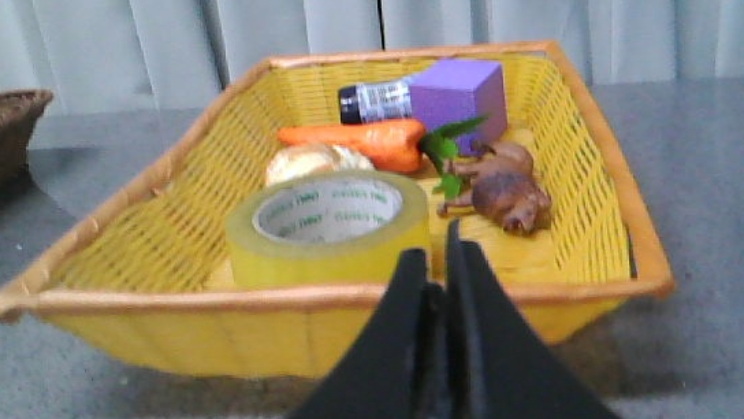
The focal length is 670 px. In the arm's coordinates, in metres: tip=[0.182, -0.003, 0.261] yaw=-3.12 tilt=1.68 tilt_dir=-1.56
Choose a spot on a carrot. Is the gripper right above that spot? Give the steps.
Carrot: at (389, 141)
Spot straight below the gripper: below the picture
Offset right in the picture ≈ -0.048 m
Offset up in the picture ≈ 0.397 m
Picture right, in the arm's axes = (cos(yaw), sin(yaw)) = (cos(-3.12), sin(-3.12)) = (-1.000, -0.022)
Picture up, in the arm's axes = (-sin(yaw), cos(yaw)) = (0.022, -1.000)
Move = offset right · picture right + offset up · picture up = -0.048 · (-1.000, -0.022) + 0.397 · (0.022, -1.000) = (0.057, -0.396) m
New position = tip + move = (0.182, -0.003) + (0.057, -0.396) = (0.239, -0.399) m
Length of the move = √(0.057² + (-0.396)²) = 0.400 m
Lined up (within 0.02 m)? 0.400 ≥ 0.02, so no
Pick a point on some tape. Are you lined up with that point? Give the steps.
Tape: at (334, 225)
Spot straight below the gripper: below the picture
Offset right in the picture ≈ -0.077 m
Offset up in the picture ≈ 0.284 m
Picture right, in the arm's axes = (cos(yaw), sin(yaw)) = (cos(-3.12), sin(-3.12)) = (-1.000, -0.022)
Picture up, in the arm's axes = (-sin(yaw), cos(yaw)) = (0.022, -1.000)
Move = offset right · picture right + offset up · picture up = -0.077 · (-1.000, -0.022) + 0.284 · (0.022, -1.000) = (0.083, -0.282) m
New position = tip + move = (0.182, -0.003) + (0.083, -0.282) = (0.265, -0.285) m
Length of the move = √(0.083² + (-0.282)²) = 0.294 m
Lined up (within 0.02 m)? 0.294 ≥ 0.02, so no
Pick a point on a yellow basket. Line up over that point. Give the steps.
Yellow basket: at (137, 280)
Spot straight below the gripper: below the picture
Offset right in the picture ≈ -0.170 m
Offset up in the picture ≈ 0.219 m
Picture right, in the arm's axes = (cos(yaw), sin(yaw)) = (cos(-3.12), sin(-3.12)) = (-1.000, -0.022)
Picture up, in the arm's axes = (-sin(yaw), cos(yaw)) = (0.022, -1.000)
Move = offset right · picture right + offset up · picture up = -0.170 · (-1.000, -0.022) + 0.219 · (0.022, -1.000) = (0.175, -0.215) m
New position = tip + move = (0.182, -0.003) + (0.175, -0.215) = (0.357, -0.218) m
Length of the move = √(0.175² + (-0.215)²) = 0.277 m
Lined up to begin with (within 0.02 m)? 0.277 ≥ 0.02, so no
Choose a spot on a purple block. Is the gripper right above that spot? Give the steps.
Purple block: at (453, 91)
Spot straight below the gripper: below the picture
Offset right in the picture ≈ 0.006 m
Offset up in the picture ≈ 0.423 m
Picture right, in the arm's axes = (cos(yaw), sin(yaw)) = (cos(-3.12), sin(-3.12)) = (-1.000, -0.022)
Picture up, in the arm's axes = (-sin(yaw), cos(yaw)) = (0.022, -1.000)
Move = offset right · picture right + offset up · picture up = 0.006 · (-1.000, -0.022) + 0.423 · (0.022, -1.000) = (0.003, -0.423) m
New position = tip + move = (0.182, -0.003) + (0.003, -0.423) = (0.185, -0.426) m
Length of the move = √(0.003² + (-0.423)²) = 0.423 m
Lined up (within 0.02 m)? 0.423 ≥ 0.02, so no
